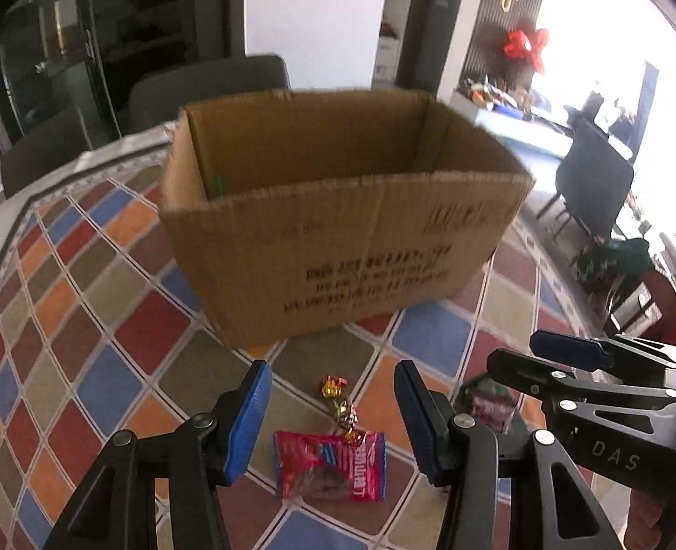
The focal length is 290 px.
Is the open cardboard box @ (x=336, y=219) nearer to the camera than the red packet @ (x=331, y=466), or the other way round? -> open cardboard box
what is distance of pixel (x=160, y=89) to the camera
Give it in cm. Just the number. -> 43.5
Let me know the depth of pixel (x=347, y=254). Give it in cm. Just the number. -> 15.9
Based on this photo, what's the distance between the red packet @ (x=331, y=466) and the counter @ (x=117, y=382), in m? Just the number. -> 0.202
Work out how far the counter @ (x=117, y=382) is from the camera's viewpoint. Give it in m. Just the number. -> 0.189
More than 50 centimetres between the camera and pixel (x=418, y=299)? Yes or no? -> no
